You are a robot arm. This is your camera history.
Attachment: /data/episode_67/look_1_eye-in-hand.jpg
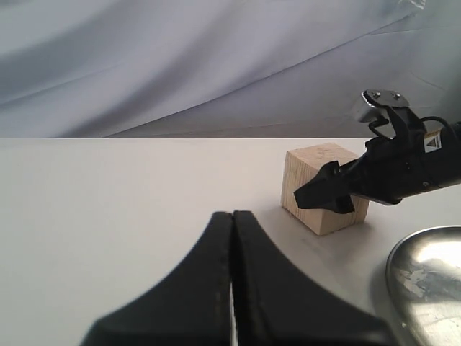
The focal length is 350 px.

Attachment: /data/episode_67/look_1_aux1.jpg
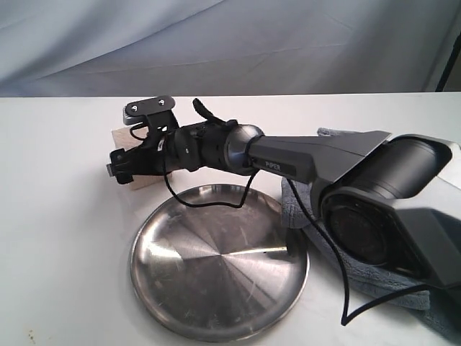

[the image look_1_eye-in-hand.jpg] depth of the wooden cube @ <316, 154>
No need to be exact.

Around 43 centimetres.

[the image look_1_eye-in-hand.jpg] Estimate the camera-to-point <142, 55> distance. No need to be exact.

Around 83 centimetres.

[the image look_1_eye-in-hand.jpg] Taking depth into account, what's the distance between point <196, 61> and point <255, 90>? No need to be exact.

Around 17 centimetres.

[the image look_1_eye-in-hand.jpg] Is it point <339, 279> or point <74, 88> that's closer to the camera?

Point <339, 279>.

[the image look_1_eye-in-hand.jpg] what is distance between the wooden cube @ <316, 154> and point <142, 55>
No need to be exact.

Around 55 centimetres.

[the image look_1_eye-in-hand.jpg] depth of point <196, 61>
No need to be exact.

Around 86 centimetres.

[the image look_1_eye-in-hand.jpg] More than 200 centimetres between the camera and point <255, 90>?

No.

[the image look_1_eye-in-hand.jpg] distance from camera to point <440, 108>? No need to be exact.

Around 104 centimetres.

